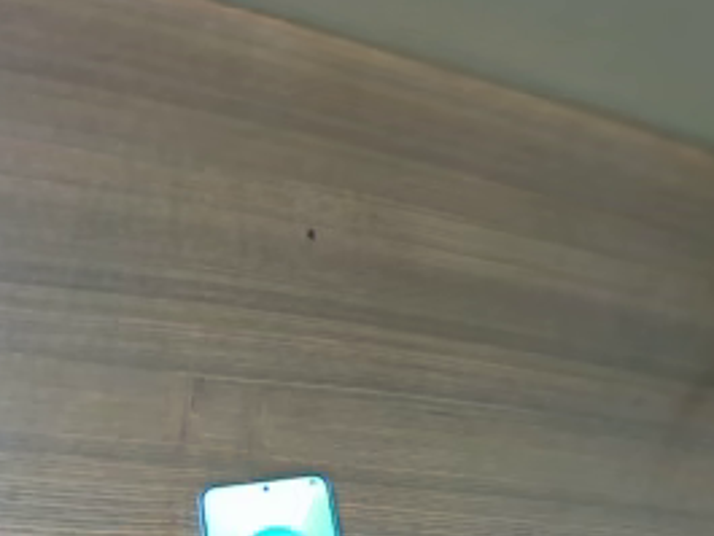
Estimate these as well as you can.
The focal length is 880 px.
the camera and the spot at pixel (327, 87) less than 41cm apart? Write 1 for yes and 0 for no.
0

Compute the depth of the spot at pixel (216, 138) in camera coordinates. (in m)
0.577

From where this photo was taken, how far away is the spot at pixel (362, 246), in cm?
57.1

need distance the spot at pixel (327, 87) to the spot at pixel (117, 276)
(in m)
0.210

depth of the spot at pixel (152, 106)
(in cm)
57.3

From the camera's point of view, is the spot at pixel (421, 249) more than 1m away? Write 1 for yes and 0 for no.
0

